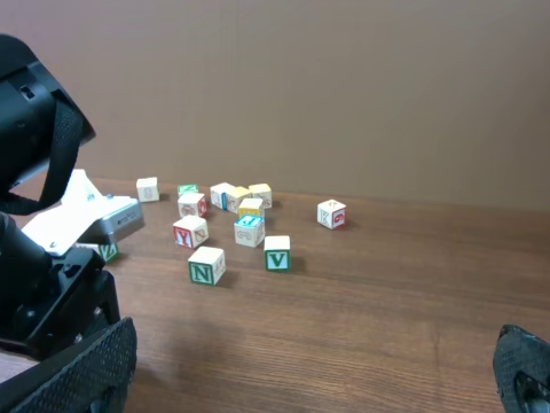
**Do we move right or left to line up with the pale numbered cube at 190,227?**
Left, judging by the image.

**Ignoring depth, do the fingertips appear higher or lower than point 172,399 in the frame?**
The fingertips are higher in the frame.

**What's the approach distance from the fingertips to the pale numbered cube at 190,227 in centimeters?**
34.8 centimeters ahead.

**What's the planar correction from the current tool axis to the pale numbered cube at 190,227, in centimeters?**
Go 16.3 centimeters to the left and 15.2 centimeters down.

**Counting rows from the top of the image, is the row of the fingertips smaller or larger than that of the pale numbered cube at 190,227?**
The row number is larger for the fingertips.

